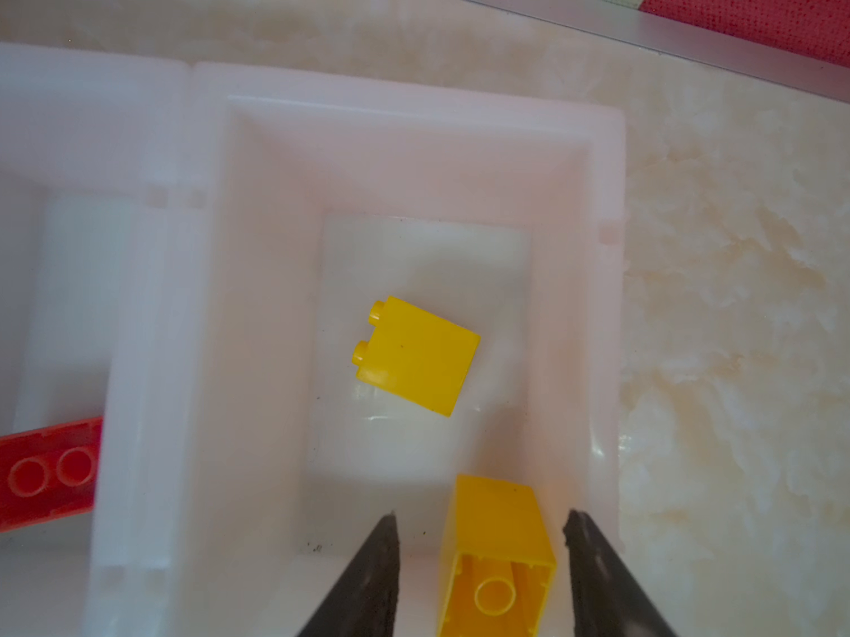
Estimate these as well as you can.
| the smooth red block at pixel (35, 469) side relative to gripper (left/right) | Left |
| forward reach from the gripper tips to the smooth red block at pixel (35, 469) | 0.04 m |
